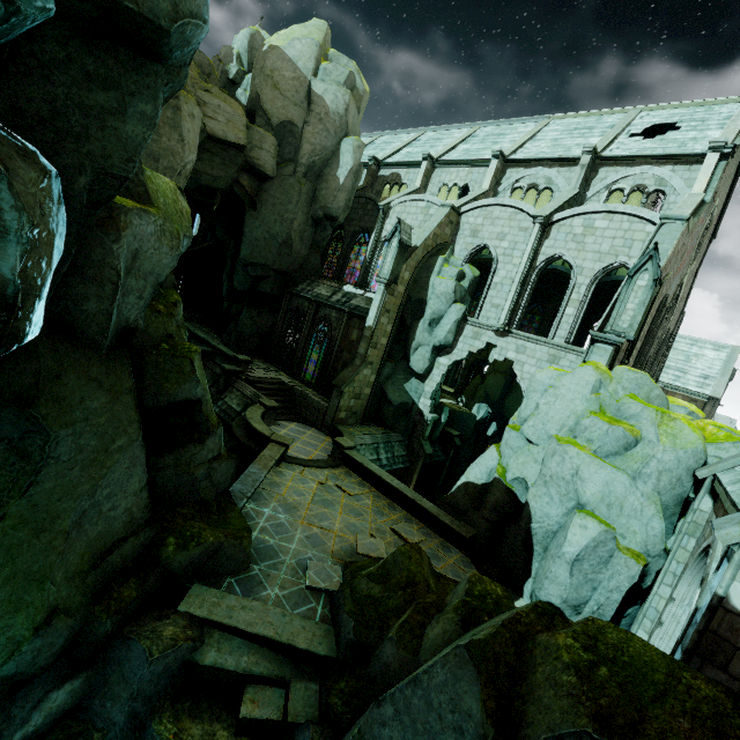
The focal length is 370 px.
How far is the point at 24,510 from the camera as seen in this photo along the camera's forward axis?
6215 mm

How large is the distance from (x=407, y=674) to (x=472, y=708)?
2.38 metres

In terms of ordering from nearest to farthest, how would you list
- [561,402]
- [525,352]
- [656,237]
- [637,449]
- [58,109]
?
[58,109] < [637,449] < [561,402] < [656,237] < [525,352]

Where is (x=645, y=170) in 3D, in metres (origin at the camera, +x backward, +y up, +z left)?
(-20.59, 11.10, -15.35)

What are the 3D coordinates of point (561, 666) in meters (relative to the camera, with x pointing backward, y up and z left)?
(-4.57, -3.67, -2.37)

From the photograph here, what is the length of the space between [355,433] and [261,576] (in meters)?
12.4

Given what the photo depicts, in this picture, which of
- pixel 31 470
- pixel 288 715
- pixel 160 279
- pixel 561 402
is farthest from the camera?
pixel 561 402

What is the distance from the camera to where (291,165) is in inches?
997

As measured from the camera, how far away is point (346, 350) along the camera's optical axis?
23.7 meters

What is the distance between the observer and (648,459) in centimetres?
1095

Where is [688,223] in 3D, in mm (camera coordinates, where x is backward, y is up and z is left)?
(-15688, 6201, -13506)

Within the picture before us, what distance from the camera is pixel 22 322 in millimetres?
4734

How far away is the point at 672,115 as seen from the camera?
23219 millimetres

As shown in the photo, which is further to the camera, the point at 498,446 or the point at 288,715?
the point at 498,446

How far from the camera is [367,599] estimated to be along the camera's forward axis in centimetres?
840

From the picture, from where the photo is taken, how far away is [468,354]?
22609 mm

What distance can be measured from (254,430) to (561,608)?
44.3 ft

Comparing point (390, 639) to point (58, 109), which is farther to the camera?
point (390, 639)

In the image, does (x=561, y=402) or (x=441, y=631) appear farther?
(x=561, y=402)

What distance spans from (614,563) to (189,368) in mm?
12908

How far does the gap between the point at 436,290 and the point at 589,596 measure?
16.6m

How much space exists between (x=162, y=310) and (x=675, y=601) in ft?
50.5

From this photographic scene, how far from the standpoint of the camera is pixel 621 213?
1822cm
